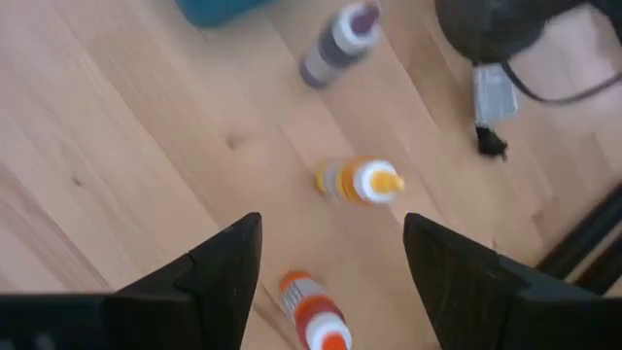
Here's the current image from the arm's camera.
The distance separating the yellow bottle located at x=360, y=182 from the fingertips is 0.107 m.
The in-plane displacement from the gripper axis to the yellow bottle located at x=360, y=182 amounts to 0.022 m to the right and 0.023 m down.
